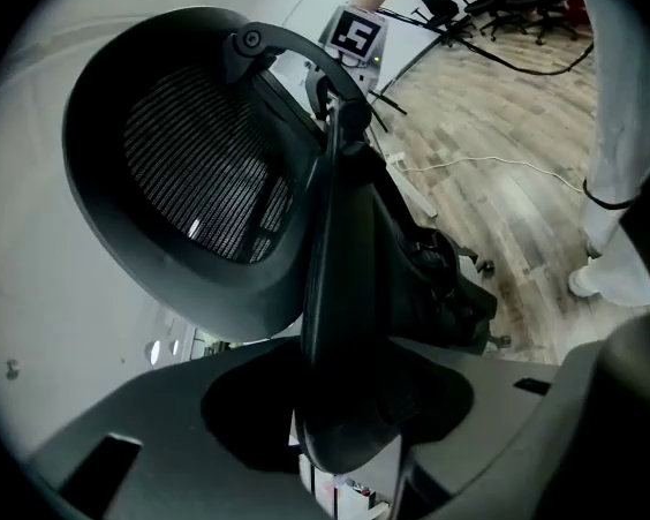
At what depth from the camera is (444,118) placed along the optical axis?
3.686 ft

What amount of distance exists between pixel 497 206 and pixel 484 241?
0.745 feet

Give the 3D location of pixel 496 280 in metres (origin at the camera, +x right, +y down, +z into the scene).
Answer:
(0.876, 0.122, 0.660)

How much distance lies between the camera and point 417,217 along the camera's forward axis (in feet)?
3.954

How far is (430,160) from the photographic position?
1.196 metres

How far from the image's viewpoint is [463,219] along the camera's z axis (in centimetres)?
88.2

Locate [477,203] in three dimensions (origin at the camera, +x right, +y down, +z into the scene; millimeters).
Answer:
(941, -342, 813)

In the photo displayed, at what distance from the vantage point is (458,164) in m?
0.967

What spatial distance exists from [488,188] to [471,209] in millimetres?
174

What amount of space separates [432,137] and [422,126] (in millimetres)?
297

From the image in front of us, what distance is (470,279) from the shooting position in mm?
380

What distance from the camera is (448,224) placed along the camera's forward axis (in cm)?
96.9

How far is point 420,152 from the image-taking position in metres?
1.319

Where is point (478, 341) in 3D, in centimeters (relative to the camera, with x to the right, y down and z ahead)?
(42.3, 23.8, 35.9)

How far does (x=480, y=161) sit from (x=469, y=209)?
0.378 meters

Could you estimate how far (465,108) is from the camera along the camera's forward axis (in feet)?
3.044

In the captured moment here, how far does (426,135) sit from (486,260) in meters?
1.357
